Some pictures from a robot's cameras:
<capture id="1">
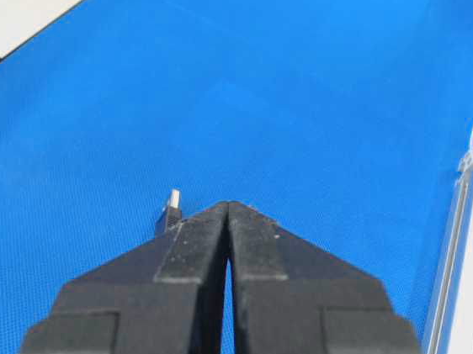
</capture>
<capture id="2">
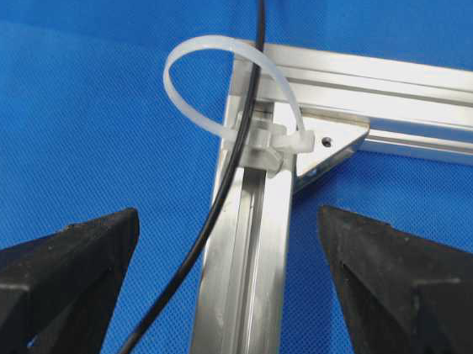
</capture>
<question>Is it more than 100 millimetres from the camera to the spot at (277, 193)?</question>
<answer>yes</answer>
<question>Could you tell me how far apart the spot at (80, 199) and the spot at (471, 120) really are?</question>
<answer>About 163 millimetres apart.</answer>
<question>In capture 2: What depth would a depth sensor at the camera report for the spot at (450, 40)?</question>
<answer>280 millimetres, roughly.</answer>
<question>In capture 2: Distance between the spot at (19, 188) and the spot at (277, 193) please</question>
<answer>I get 109 millimetres.</answer>
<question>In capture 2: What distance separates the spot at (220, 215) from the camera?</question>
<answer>Approximately 198 millimetres.</answer>
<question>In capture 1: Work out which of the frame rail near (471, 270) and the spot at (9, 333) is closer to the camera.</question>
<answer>The closer one is the spot at (9, 333).</answer>
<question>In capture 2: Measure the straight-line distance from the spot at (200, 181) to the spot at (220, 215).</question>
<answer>approx 40 millimetres</answer>
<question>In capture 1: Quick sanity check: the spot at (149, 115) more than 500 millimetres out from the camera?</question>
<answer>no</answer>
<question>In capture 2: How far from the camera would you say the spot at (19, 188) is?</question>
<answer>It's roughly 228 millimetres from the lens.</answer>
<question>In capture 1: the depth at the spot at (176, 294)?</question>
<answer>That's 79 millimetres.</answer>
